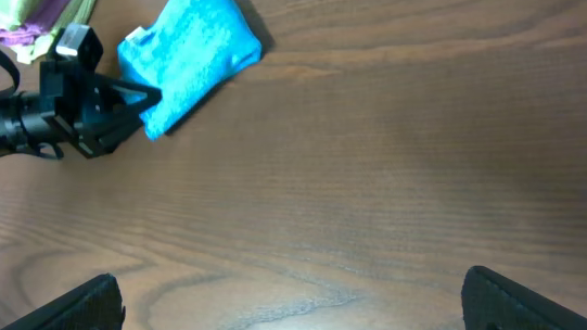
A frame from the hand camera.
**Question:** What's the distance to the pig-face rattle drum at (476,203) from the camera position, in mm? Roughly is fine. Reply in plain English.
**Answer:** I can't answer that: there isn't a pig-face rattle drum in the photo.

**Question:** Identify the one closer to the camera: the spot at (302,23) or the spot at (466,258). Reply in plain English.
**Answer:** The nearer one is the spot at (466,258).

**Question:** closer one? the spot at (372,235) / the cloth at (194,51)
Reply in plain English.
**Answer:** The spot at (372,235), it seems.

